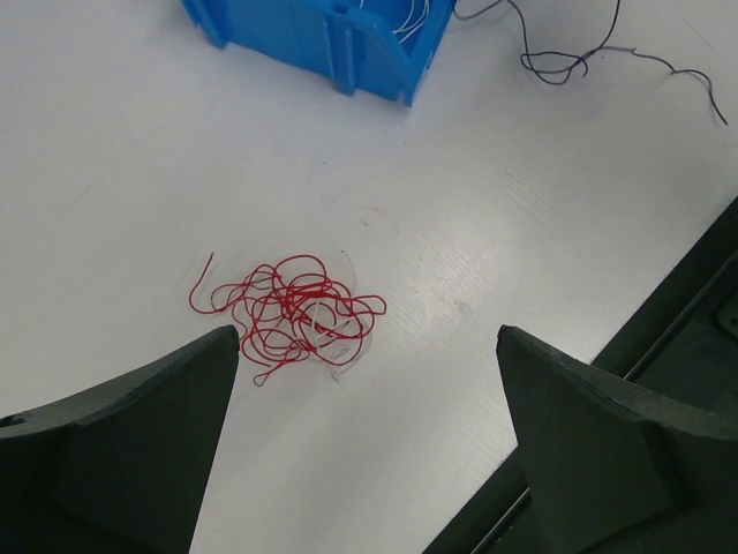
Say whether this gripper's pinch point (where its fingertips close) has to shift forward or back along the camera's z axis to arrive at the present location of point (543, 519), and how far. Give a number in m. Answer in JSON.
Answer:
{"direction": "back", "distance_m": 0.038}

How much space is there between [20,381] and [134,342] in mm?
105

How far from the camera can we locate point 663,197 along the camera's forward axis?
0.418 metres

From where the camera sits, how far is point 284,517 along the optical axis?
0.382 m

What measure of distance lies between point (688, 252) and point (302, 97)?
15.29 inches

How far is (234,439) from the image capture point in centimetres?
39.0

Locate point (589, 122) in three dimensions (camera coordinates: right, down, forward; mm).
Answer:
(208, -153, 428)

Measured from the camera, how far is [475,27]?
44.0 centimetres

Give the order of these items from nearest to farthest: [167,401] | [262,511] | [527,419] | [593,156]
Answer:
[167,401]
[527,419]
[262,511]
[593,156]

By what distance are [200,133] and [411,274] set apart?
23.9 cm

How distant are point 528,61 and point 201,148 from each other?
1.068 ft

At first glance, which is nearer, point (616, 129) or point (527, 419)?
point (527, 419)

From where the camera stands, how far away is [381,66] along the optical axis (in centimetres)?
37.4

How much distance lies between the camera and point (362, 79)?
405 mm

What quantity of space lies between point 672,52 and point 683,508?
52.0 centimetres

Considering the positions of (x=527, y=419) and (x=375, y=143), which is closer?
(x=527, y=419)

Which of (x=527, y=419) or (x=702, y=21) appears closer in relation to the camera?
(x=527, y=419)

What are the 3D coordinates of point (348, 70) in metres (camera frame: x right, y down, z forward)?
(-0.020, -0.181, 0.382)

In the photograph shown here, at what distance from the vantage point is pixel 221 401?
5.24 inches

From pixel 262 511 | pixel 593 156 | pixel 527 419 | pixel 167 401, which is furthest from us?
pixel 593 156

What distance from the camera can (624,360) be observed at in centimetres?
40.0

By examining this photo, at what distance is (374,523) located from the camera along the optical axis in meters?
0.381

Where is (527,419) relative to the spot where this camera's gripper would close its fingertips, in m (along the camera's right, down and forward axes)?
(0.044, 0.019, -0.028)

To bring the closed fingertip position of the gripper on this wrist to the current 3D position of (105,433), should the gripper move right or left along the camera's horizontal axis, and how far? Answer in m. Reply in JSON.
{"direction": "left", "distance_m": 0.043}

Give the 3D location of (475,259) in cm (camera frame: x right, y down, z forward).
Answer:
(9.4, -2.3, 41.1)

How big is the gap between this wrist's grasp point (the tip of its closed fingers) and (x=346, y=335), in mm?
254
